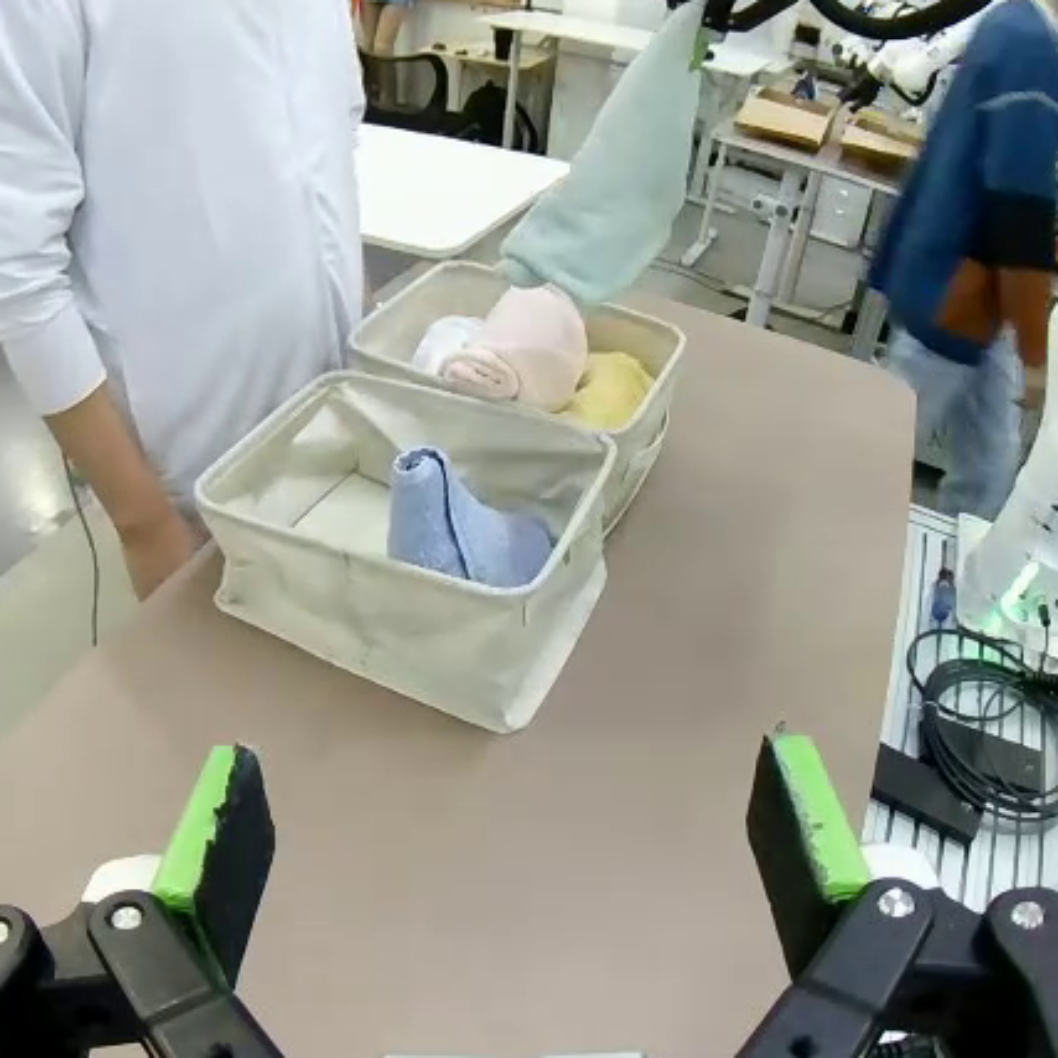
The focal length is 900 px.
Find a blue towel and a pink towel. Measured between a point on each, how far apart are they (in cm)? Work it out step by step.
Blue towel: at (444, 531), depth ≈ 59.5 cm
Pink towel: at (531, 353), depth ≈ 77.2 cm
Difference across the image ≈ 16.6 cm
Depth difference = 77.2 - 59.5 = 17.7 cm
Total distance = √(difference across the image² + depth difference²) = √(16.6² + 17.7²) = 24.3 cm
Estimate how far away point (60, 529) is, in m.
2.053
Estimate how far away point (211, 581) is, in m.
0.742
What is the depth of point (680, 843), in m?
0.590
